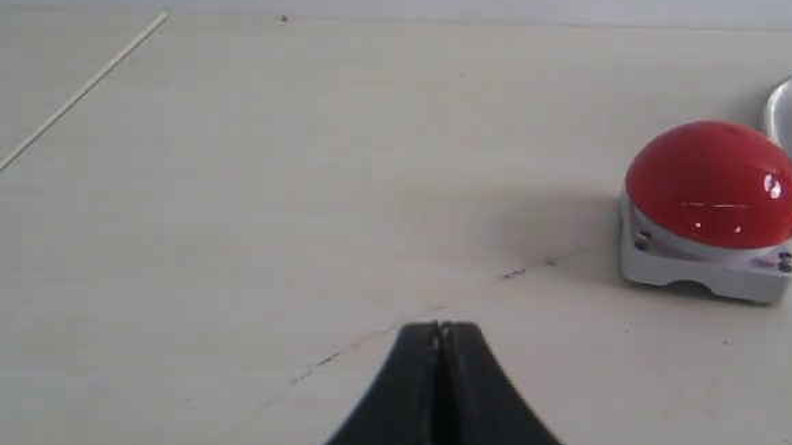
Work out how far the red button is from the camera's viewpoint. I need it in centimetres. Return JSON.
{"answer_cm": 34.1}
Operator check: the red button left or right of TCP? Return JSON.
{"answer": "right"}
